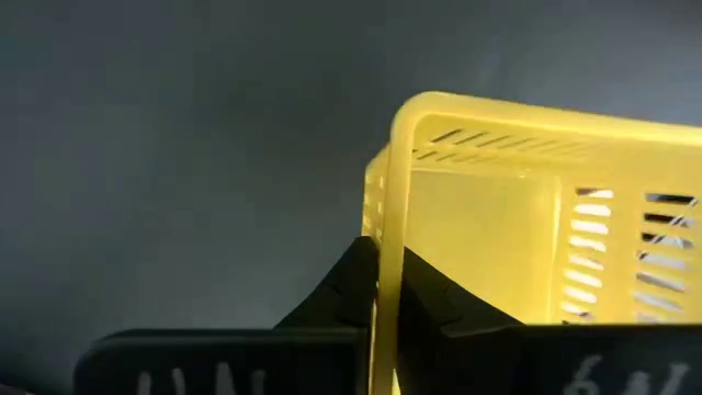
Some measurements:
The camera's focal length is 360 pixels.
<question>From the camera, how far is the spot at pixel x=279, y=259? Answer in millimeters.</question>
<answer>253 millimeters</answer>
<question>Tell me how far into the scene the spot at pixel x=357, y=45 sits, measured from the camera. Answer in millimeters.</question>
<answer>238 millimeters</answer>
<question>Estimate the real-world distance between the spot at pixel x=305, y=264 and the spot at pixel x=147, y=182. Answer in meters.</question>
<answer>0.117 meters</answer>
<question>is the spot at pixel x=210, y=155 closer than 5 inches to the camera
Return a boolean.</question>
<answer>false</answer>
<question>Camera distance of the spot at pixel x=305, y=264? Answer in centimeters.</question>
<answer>26.2 centimeters</answer>
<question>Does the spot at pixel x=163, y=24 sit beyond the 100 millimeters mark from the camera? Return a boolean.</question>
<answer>true</answer>
